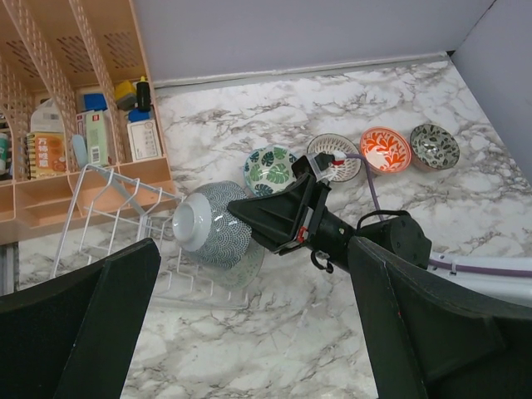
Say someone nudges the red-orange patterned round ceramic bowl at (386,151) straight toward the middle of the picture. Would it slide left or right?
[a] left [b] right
[a] left
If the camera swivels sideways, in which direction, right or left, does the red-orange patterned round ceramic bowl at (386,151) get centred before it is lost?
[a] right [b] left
[a] right
